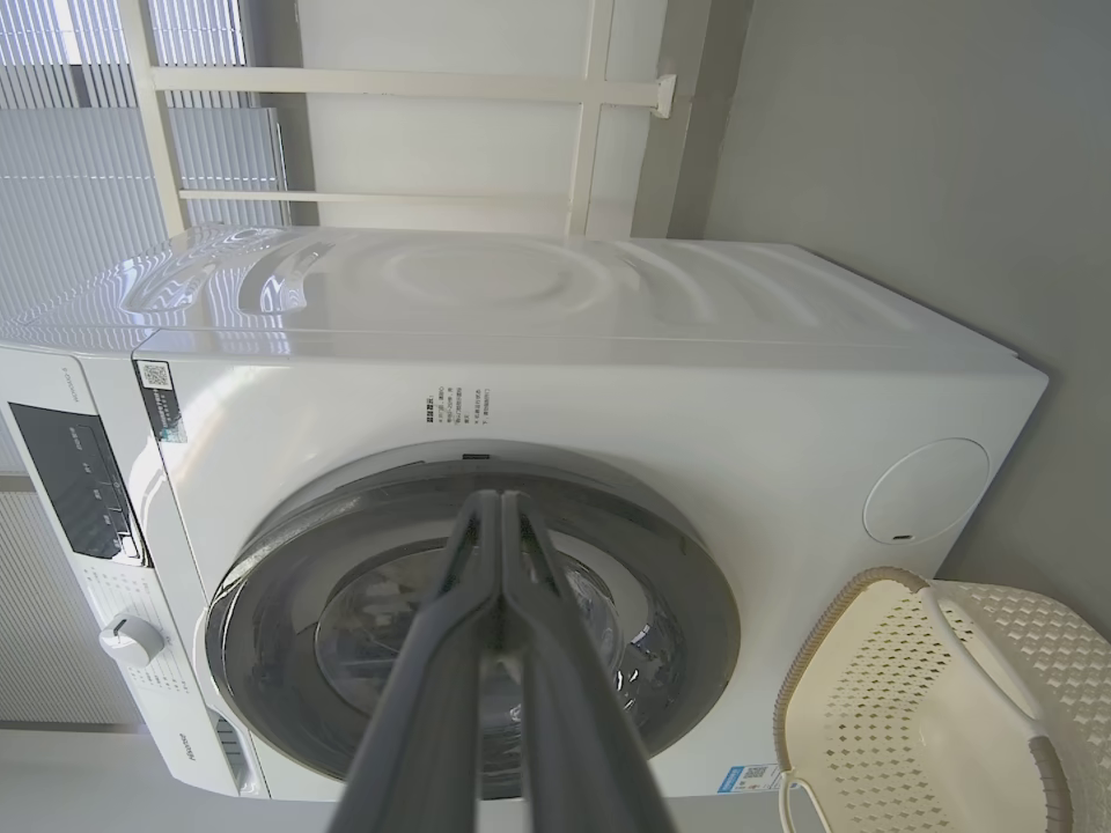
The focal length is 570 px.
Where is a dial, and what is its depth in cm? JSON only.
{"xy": [132, 640], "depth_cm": 51.1}
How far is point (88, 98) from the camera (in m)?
1.017
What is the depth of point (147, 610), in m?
0.510
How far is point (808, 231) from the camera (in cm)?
73.0
